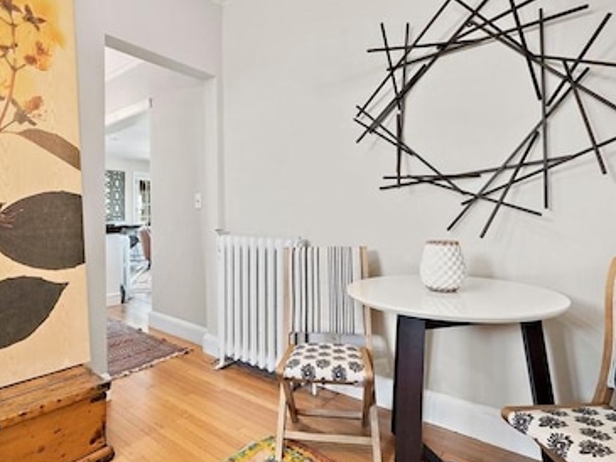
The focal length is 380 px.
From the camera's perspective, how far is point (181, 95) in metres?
3.10

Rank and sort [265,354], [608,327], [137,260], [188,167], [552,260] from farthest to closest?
[137,260], [188,167], [265,354], [552,260], [608,327]

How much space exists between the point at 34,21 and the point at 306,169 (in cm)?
166

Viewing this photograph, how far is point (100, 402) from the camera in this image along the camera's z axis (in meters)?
1.67

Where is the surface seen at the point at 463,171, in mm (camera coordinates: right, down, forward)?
(747, -304, 1885)

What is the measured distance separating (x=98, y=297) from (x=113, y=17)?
1.67m

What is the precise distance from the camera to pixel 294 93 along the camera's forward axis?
245 cm

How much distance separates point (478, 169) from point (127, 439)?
213cm

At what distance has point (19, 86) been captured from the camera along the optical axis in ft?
5.60

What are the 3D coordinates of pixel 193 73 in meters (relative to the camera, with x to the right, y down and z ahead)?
(-0.87, -1.19, 2.70)

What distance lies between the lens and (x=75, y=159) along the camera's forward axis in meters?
1.91

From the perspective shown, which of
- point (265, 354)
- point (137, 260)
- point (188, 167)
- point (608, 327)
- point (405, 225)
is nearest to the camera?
point (608, 327)

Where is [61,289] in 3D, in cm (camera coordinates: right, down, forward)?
(-127, 29, 187)

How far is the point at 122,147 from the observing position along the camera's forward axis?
290 inches

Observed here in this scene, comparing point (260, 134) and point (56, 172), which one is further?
point (260, 134)

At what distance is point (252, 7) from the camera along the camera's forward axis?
2.64m

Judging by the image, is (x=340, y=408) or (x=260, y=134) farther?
(x=260, y=134)

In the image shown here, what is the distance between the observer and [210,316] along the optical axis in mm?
2964

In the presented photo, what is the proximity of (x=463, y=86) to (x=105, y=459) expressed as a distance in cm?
238

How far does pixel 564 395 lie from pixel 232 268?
188 cm

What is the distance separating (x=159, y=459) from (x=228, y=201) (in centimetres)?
172

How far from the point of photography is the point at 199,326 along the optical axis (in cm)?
312

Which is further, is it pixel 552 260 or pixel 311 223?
pixel 311 223
